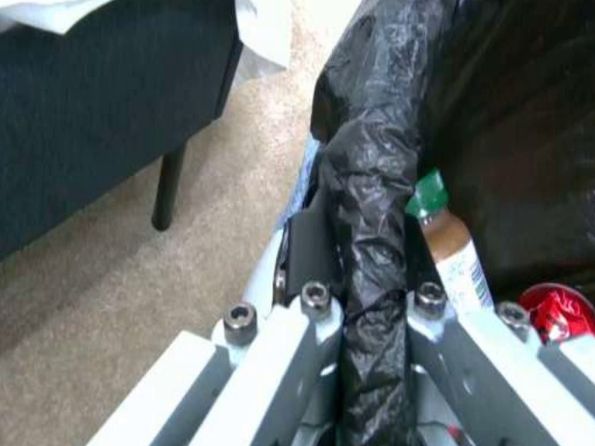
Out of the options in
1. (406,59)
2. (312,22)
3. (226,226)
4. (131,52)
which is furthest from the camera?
(312,22)

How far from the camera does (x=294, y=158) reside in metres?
0.672

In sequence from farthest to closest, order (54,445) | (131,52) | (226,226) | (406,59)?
(226,226) → (54,445) → (131,52) → (406,59)

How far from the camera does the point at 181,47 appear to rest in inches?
11.42

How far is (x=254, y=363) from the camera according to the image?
0.074m

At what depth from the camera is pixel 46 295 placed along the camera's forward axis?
0.454 metres

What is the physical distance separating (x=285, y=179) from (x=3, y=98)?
45.7cm

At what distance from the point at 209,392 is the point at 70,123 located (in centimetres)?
23.7

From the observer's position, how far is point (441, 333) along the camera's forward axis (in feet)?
0.289

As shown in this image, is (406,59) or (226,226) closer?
(406,59)

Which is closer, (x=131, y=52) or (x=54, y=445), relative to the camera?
(x=131, y=52)

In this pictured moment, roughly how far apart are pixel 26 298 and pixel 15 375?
64 mm

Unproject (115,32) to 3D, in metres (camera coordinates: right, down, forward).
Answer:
(-0.114, -0.090, 0.239)

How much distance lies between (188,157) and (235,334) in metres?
0.534

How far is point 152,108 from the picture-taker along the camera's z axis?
0.311m

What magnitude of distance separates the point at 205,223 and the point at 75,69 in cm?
33.6

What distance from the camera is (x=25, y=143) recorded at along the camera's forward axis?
24.2cm

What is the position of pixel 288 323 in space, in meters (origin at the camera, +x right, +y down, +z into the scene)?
(-0.002, 0.016, 0.083)

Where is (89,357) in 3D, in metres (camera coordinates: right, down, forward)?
(-0.239, 0.116, 0.449)

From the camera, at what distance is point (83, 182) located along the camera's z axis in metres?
0.307

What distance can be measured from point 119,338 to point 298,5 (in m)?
0.624

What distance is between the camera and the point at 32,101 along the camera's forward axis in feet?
0.745

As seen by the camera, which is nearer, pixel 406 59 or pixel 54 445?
pixel 406 59
